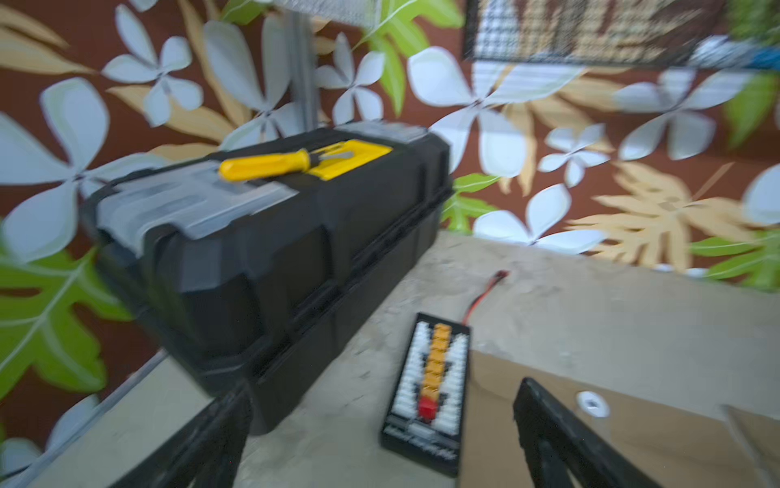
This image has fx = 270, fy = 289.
Which ways, and how much each, should the gripper shift so its fingertips land on the yellow screwdriver at (265, 162)? Roughly is fine. left 0.10 m / up 0.04 m / forward 0.17 m
How far do I shift left or right to line up with the connector board at (430, 380)? Roughly is fine. right 0.04 m
How much more forward travel do the fingers need to be level with the connector board at (430, 380)? Roughly is fine. approx. 0.12 m
